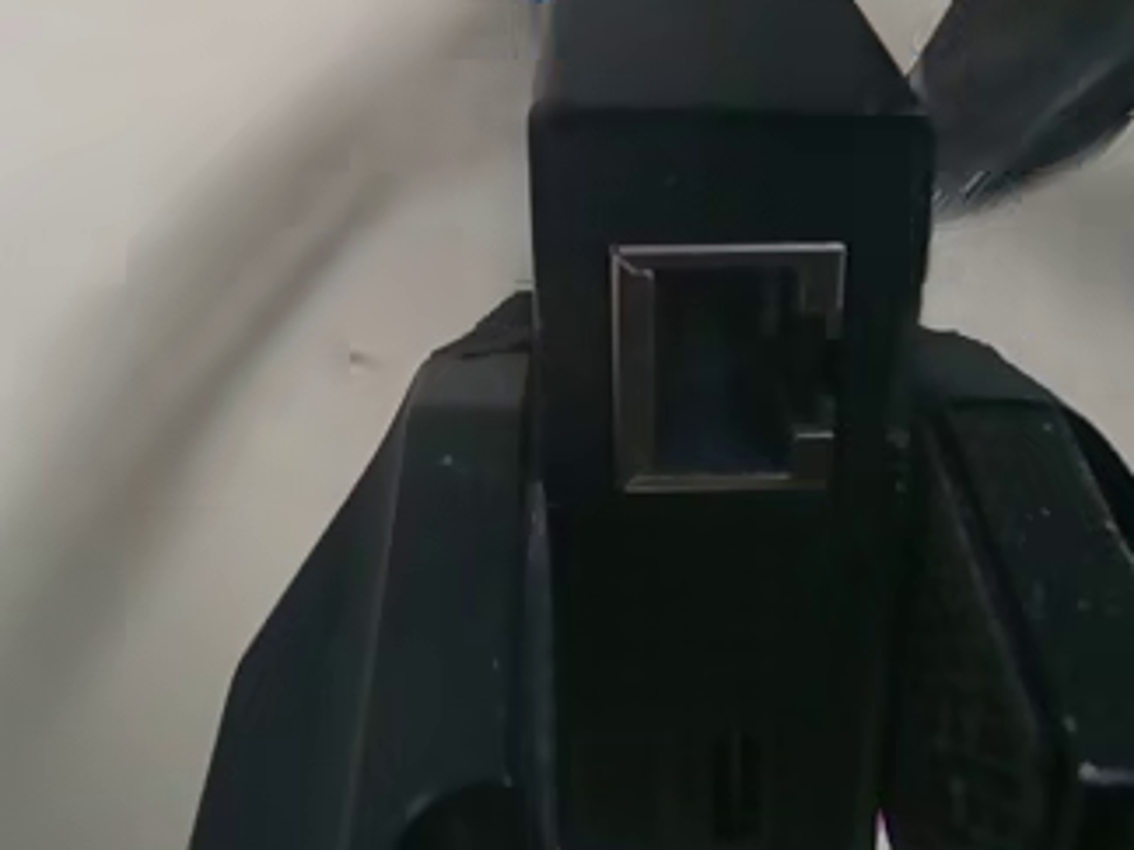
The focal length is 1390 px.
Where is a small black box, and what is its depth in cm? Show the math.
Pixel: (726, 131)
Edges: (540, 435), (904, 435)
Apparent size = 904 − 540 = 364 px
Real size ≈ 1.9 cm
Depth = focal length × real size ÷ apparent size = 1390 × 1.9 ÷ 364 = 7.3 cm
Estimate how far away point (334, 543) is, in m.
0.074
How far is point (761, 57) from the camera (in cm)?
7.9
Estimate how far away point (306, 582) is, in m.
0.071
